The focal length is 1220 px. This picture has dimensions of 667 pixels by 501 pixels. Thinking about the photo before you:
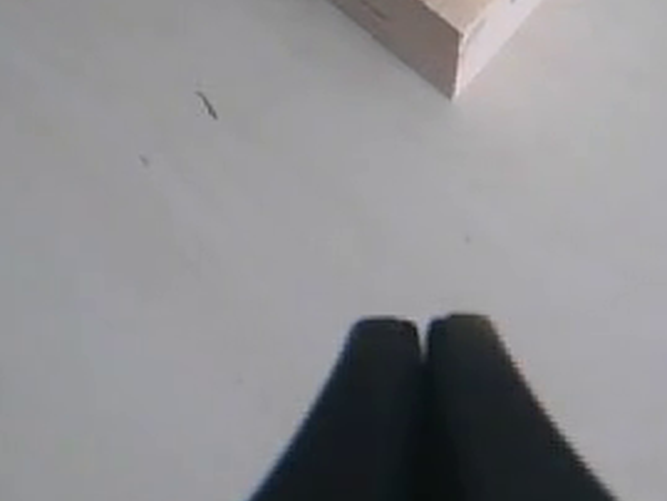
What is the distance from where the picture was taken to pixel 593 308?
46.3 cm

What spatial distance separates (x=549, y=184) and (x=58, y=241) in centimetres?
19.1

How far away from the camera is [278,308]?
47.2 centimetres

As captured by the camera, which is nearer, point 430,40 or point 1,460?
point 430,40

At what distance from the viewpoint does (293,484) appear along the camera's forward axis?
0.089 m

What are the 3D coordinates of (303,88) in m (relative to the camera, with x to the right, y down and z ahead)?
(-0.012, -0.065, 0.488)

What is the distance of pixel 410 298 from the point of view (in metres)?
0.469

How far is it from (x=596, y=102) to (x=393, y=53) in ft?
0.276

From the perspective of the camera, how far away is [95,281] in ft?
1.572

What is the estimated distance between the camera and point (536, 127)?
0.479 meters

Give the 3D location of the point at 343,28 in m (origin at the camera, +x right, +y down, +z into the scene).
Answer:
(0.004, -0.090, 0.492)

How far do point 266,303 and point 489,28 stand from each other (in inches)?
5.28

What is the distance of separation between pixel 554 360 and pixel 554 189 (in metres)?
0.065

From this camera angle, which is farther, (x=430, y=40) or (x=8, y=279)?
(x=8, y=279)

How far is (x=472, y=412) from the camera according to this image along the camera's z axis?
3.86 inches

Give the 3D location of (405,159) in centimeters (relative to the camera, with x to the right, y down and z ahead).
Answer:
(2.8, -3.5, 48.0)

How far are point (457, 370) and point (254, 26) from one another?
0.405m

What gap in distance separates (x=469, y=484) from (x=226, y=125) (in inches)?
16.06

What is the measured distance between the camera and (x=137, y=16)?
19.63 inches

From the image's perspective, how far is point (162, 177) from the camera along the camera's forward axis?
1.592ft
